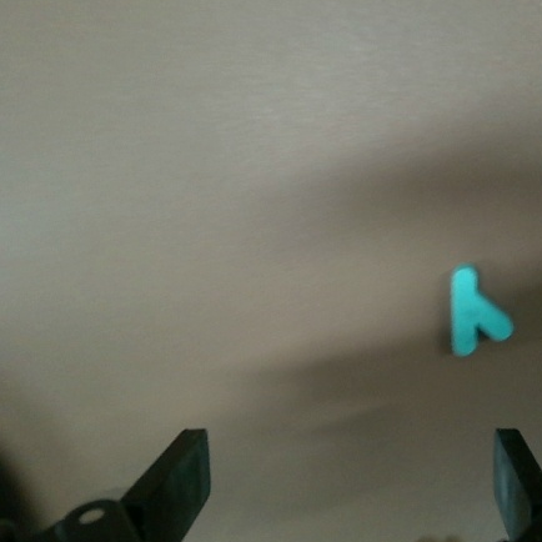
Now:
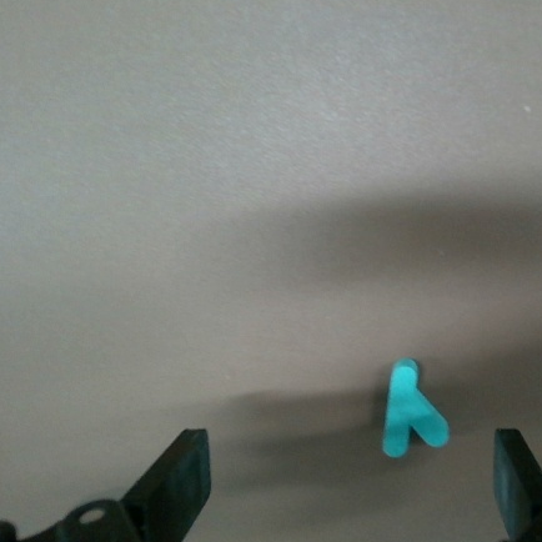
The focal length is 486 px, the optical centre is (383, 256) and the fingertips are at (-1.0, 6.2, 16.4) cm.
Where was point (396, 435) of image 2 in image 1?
[464, 335]
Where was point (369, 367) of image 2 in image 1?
[429, 279]
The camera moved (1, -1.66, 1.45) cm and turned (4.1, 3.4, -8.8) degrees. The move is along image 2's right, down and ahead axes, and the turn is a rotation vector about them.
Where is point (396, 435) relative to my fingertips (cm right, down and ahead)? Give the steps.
Same point in image 1: (464, 335)
Lens distortion: small
With the camera's turn undone = (464, 335) rotated by (-4.1, -3.4, 8.8) degrees = (420, 380)
Parallax in y = 380 - 435 = -55 px
Pixels from centre = 380 - 256 = 124 px
Depth = (focal length * move down - pixels from centre * move ahead) / parallax = (486 * (-1.66) - 124 * 1.45) / (-55) = (-806.76 - 179.8) / (-55) = -986.56 / (-55) = 17.9 cm
Right of the camera = (x - centre x) * depth / focal length = (396 - 383) * 17.9 / 486 = 0.5 cm
Down from the camera = (y - centre y) * depth / focal length = (435 - 256) * 17.9 / 486 = 6.6 cm
Offset = (right, down, depth) - fingertips = (0.5, 6.6, 17.9) - (-1.0, 6.2, 16.4) = (1.5, 0.4, 1.5) cm
Would closing now pinch that exact spot? maybe
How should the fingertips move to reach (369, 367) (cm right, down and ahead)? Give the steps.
Same point in image 1: (429, 279)
Lens distortion: small
With the camera's turn undone = (429, 279) rotated by (-4.1, -3.4, 8.8) degrees = (394, 318)
Parallax in y = 318 - 367 = -49 px
Pixels from centre = 318 - 256 = 62 px
Depth = (focal length * move down - pixels from centre * move ahead) / parallax = (486 * (-1.66) - 62 * 1.45) / (-49) = (-806.76 - 89.9) / (-49) = -896.66 / (-49) = 18.3 cm
Right of the camera = (x - centre x) * depth / focal length = (369 - 383) * 18.3 / 486 = -0.5 cm
Down from the camera = (y - centre y) * depth / focal length = (367 - 256) * 18.3 / 486 = 4.2 cm
Offset = (right, down, depth) - fingertips = (-0.5, 4.2, 18.3) - (-1.0, 6.2, 16.4) = (0.5, -2.0, 1.9) cm
Would closing now pinch that exact spot? no
